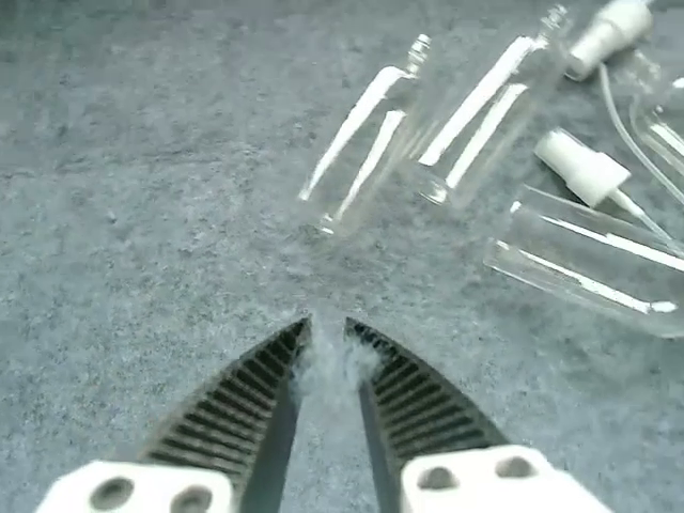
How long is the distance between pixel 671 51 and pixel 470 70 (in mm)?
100

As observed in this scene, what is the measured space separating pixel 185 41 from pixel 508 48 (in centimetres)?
19.3

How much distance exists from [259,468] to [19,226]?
28.6 centimetres

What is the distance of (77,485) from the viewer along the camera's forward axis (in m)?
0.072

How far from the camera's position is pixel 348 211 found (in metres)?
0.260

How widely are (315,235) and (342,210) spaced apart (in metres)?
0.020

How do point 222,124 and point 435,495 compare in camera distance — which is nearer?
point 435,495

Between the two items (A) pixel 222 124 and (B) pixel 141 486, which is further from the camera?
(A) pixel 222 124

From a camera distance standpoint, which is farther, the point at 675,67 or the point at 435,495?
the point at 675,67

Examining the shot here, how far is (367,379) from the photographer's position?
0.363ft

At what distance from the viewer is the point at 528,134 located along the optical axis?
24.9 cm

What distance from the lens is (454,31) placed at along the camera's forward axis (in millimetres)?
269

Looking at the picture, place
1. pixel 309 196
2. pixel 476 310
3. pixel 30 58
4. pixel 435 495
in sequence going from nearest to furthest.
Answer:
pixel 435 495 < pixel 476 310 < pixel 309 196 < pixel 30 58

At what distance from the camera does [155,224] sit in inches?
11.03

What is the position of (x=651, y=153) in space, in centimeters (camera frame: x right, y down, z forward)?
(15.1, -5.1, 23.6)

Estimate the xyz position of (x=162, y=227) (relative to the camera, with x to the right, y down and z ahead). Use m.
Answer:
(-0.103, -0.018, 0.279)

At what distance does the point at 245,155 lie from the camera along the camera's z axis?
0.278m

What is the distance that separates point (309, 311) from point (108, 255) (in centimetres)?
12.6

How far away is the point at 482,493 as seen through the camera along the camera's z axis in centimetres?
7.1

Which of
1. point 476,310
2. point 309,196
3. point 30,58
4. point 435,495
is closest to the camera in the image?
point 435,495

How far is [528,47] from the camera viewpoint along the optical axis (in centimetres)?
25.9

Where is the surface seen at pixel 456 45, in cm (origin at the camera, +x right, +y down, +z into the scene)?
(6.3, -11.7, 26.7)

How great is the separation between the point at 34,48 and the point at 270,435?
1.149ft
